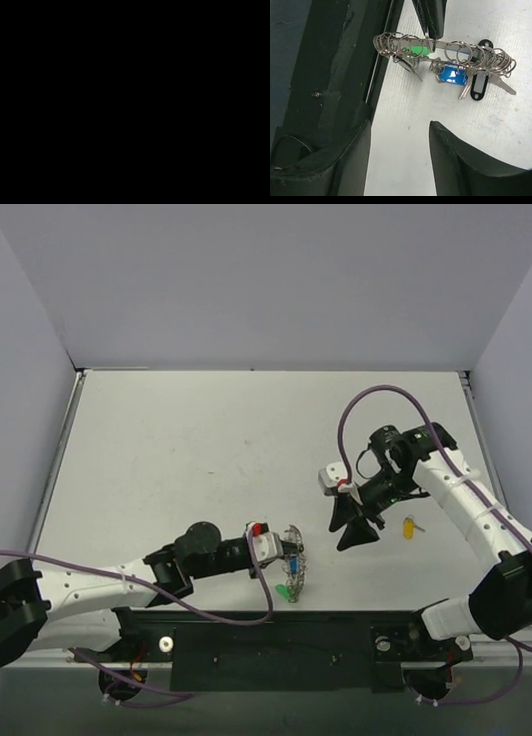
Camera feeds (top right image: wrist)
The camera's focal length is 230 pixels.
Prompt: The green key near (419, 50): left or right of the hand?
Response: right

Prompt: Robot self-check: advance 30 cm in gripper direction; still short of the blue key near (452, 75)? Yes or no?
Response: No

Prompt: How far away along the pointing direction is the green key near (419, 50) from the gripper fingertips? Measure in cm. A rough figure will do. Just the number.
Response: 8

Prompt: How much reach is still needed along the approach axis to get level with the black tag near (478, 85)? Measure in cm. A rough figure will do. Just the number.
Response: 14

